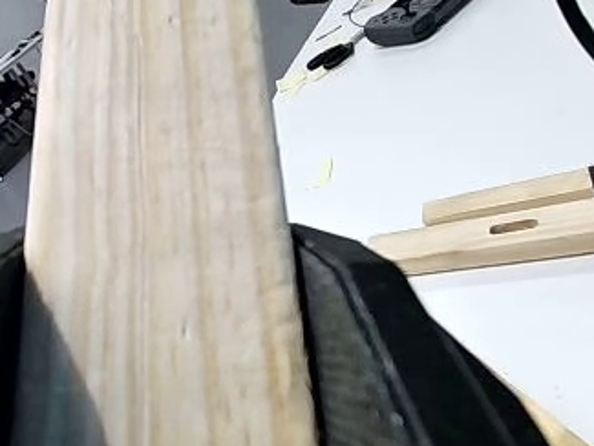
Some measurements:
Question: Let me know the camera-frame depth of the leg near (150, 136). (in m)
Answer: 0.09

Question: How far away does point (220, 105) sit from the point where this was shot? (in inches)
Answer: 4

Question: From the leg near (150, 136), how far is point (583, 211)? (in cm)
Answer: 41

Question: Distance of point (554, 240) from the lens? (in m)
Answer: 0.43

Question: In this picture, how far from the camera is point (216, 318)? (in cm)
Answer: 8

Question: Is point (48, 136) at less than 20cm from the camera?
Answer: yep

